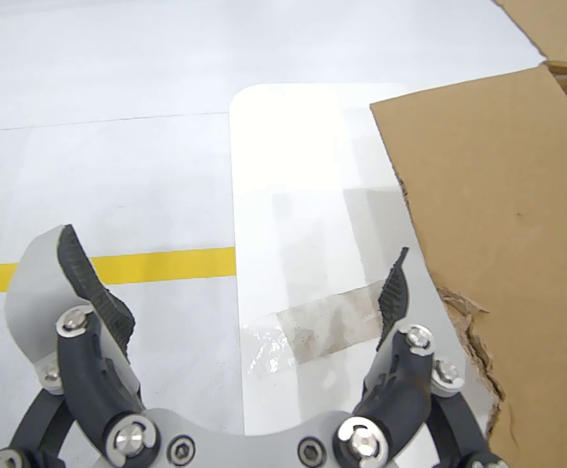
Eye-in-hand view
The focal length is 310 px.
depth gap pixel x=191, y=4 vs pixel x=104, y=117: 15.6 in.
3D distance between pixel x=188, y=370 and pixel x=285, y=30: 62.3 in.
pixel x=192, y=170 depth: 43.6 in.
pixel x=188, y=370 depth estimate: 32.5 in.
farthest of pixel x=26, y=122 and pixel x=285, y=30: Pixel x=285, y=30.
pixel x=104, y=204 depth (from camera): 39.5 in.
